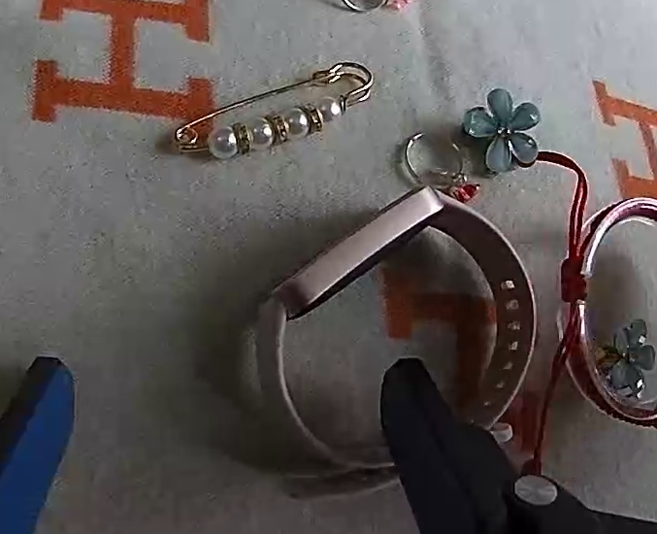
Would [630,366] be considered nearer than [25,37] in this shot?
No

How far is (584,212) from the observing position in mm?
168

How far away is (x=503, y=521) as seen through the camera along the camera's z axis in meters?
0.078

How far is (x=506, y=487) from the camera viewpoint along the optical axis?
8.3cm

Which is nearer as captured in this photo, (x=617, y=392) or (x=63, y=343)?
(x=63, y=343)

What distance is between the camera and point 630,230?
0.566ft

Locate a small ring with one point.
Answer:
[434,158]

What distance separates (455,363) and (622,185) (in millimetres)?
86

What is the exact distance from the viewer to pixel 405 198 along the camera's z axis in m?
0.132

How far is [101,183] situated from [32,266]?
0.082ft

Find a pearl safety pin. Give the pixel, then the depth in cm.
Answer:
(284, 119), 13.9 cm

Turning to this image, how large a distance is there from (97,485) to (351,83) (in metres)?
0.117

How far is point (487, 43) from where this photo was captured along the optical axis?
0.171 m

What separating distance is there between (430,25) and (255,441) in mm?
125

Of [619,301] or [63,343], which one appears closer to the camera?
[63,343]

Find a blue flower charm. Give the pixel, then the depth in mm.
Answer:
(501, 131), 153 mm

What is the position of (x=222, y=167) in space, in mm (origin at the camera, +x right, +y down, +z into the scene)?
(-25, -23, 138)

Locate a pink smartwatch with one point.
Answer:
(407, 297)

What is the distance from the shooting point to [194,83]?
140mm

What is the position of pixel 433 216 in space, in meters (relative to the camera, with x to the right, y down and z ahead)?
(0.024, -0.011, 0.133)

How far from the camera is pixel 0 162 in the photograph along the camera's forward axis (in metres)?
0.122
